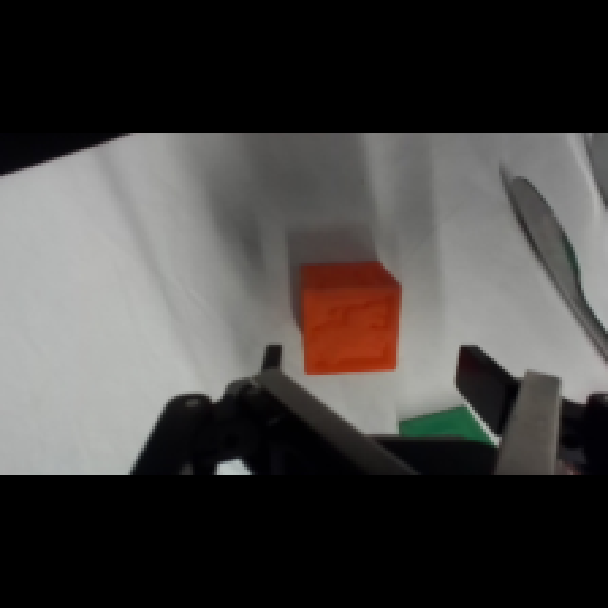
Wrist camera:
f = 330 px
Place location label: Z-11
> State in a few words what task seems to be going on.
Picking up a block
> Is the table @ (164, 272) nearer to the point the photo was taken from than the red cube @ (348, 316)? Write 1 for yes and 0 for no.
0
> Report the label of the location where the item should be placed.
Z-11
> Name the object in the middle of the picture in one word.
Block
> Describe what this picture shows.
A robot gripper's open jaws are near an orange-red block on a white surface, with a green object and metal cutlery partly in view.
